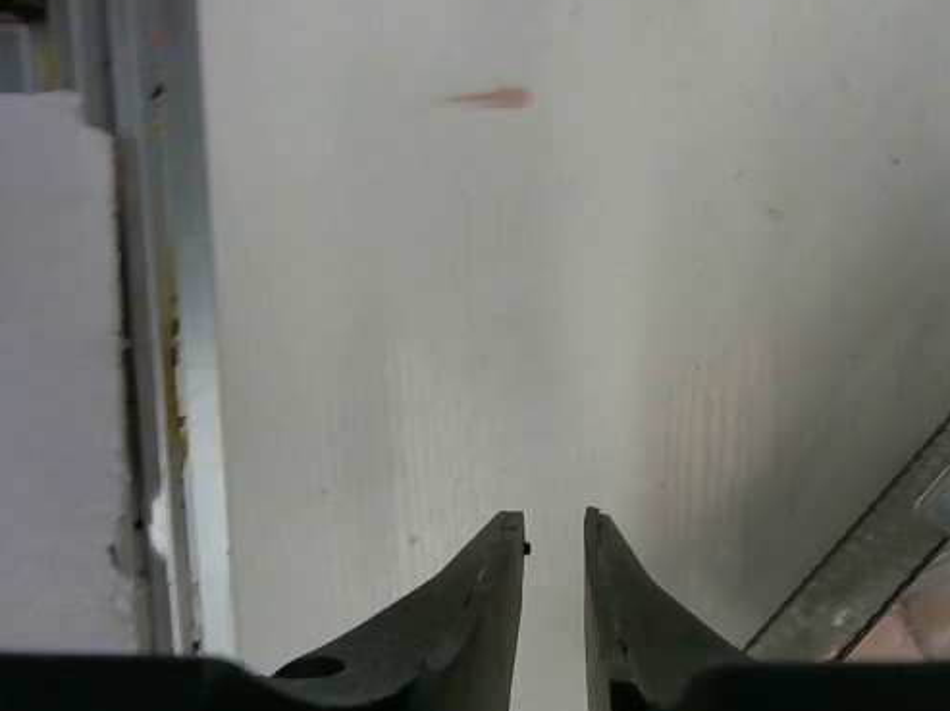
When listing objects in order starting from the image's left edge, does the metal rail located at column 160, row 316 come before or after the gripper?
Answer:
before
Is 'go left' good advice for getting the gripper to the metal rail located at column 160, row 316, judging by the camera view?
Answer:
yes
